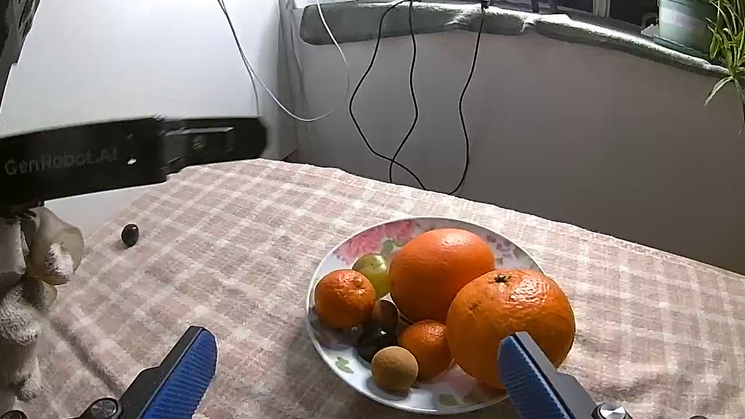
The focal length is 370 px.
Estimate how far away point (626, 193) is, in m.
0.530
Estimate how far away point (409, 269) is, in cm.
23.2
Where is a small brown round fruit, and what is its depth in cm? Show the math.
Location: (394, 365)
Endpoints: (371, 370), (418, 370)
Size in pixels = 418 - 371 = 47 px
Actual size ≈ 2.6 cm
Depth = focal length * actual size / size in pixels = 370 * 2.6 / 47 = 20.5 cm
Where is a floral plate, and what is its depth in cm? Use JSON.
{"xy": [454, 392], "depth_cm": 19.9}
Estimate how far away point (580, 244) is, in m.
0.324
